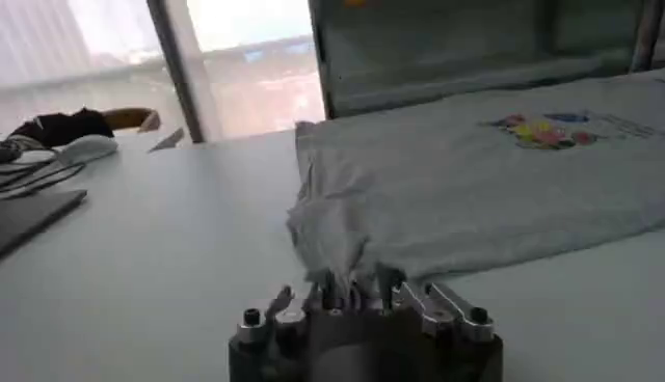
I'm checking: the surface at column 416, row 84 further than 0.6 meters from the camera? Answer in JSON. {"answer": true}
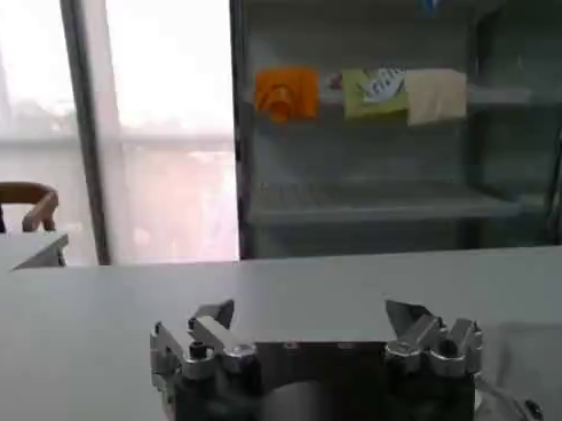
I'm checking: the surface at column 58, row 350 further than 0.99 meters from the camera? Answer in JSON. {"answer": false}
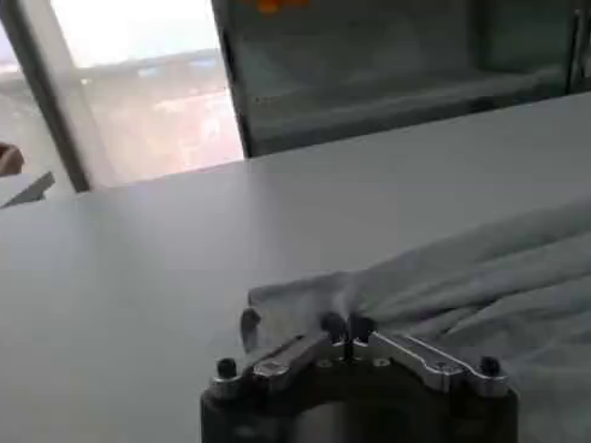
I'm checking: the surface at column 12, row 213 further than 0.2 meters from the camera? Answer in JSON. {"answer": true}
